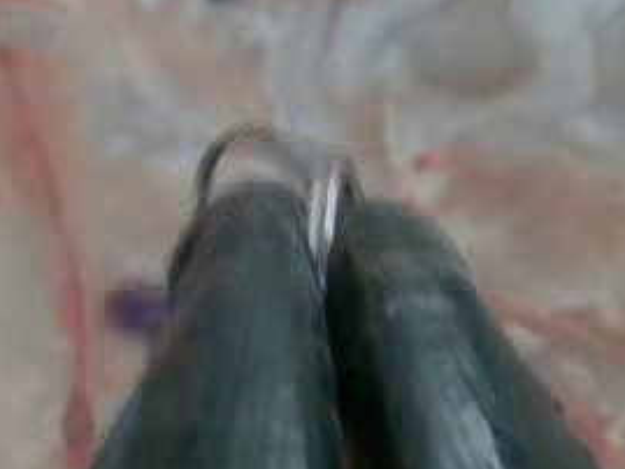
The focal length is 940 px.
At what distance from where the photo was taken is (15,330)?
0.398 metres

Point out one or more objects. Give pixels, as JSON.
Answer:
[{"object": "thin metal key ring", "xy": [268, 172]}]

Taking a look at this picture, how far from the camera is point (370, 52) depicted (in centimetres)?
38.9

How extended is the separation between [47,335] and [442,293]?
35.9cm

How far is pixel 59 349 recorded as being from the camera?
0.411 metres

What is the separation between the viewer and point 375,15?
15.00 inches

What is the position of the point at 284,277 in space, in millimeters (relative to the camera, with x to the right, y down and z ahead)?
(-2, 3, 71)

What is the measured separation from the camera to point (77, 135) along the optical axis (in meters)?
0.362

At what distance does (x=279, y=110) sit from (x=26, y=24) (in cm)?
10.7

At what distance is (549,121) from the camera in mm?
440

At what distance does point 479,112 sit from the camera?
42.4 centimetres

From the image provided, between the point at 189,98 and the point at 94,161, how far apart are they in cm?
4.5

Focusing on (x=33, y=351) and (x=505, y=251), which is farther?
(x=505, y=251)

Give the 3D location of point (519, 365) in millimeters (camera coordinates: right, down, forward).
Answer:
(14, 9, 68)

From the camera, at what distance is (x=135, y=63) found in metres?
0.355

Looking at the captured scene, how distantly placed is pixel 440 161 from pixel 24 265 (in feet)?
0.619
